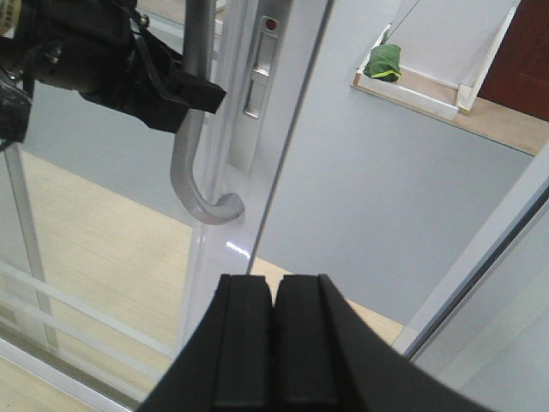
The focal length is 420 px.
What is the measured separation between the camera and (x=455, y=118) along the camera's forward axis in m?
2.483

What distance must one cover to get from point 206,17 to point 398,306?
125.4cm

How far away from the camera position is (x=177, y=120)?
29.6 centimetres

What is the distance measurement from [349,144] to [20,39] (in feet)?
6.135

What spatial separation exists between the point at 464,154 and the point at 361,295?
1.200 meters

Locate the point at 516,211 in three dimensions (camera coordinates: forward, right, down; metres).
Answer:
(0.376, 0.214, 0.019)

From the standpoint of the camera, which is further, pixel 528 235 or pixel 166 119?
pixel 528 235

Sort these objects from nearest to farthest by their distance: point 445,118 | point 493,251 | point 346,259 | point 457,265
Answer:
point 493,251
point 457,265
point 346,259
point 445,118

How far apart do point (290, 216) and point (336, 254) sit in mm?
222

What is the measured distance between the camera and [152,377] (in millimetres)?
823

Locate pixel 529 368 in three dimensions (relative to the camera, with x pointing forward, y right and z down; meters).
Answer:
(0.425, 0.255, 0.179)

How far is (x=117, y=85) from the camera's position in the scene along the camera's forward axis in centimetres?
29.4

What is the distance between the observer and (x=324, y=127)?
2.104 meters

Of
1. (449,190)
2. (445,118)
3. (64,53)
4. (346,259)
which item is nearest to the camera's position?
(64,53)

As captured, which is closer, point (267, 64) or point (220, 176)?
point (267, 64)

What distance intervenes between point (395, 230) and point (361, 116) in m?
0.830

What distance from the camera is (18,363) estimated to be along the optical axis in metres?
0.955

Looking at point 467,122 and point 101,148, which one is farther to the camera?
point 467,122

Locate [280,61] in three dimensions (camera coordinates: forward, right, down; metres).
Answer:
(0.372, 0.006, -0.113)

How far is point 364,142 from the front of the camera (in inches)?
82.15

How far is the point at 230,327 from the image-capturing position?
0.090 metres

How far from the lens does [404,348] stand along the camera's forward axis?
0.520 meters

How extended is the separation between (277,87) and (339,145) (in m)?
1.649
